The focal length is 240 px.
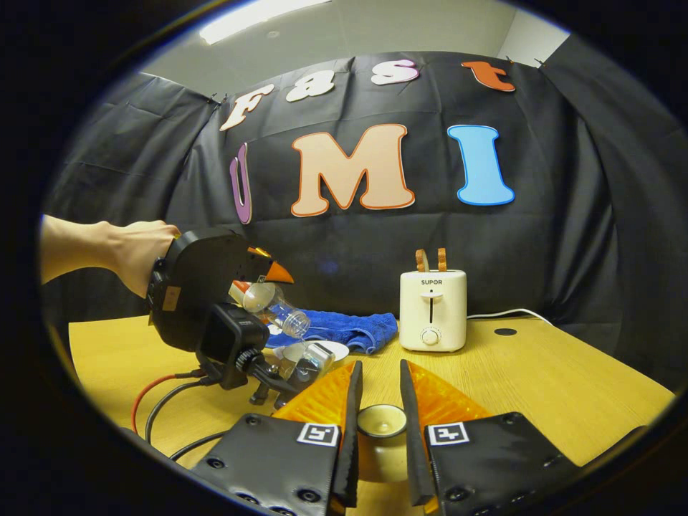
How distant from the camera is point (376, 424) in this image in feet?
0.283

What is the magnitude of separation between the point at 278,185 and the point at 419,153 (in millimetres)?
481

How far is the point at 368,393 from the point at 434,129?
0.766 metres

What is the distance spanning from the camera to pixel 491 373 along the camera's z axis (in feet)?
0.838

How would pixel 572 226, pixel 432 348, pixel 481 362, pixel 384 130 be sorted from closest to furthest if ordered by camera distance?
pixel 481 362, pixel 432 348, pixel 572 226, pixel 384 130

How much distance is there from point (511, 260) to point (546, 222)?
17.3 cm

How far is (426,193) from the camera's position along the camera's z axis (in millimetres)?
579

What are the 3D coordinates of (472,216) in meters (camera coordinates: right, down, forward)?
(0.341, -0.130, 0.535)

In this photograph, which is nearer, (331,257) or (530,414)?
(530,414)

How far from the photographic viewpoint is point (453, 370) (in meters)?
0.293

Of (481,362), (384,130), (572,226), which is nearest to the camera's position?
(481,362)

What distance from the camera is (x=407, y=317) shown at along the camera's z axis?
40.4 centimetres

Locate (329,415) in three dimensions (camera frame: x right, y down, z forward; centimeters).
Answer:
(-1.0, 7.6, 7.7)

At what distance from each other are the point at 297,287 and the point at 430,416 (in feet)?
2.358

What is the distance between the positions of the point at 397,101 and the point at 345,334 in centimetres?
81.9

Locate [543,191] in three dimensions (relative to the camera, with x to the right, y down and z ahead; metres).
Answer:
(0.553, -0.227, 0.441)

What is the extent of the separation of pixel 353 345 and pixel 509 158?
70.1cm

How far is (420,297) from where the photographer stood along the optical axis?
38.4cm

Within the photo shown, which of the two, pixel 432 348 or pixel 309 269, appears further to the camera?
pixel 309 269

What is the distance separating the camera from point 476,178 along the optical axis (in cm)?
52.3

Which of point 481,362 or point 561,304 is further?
point 561,304

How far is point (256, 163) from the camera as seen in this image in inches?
31.29

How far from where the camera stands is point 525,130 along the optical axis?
44.8cm
